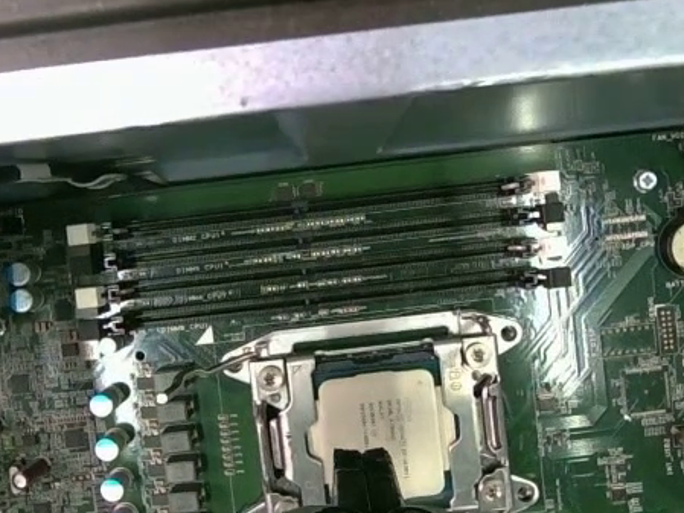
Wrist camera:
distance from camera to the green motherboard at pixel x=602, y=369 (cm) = 21
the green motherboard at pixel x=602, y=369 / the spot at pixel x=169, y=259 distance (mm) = 153
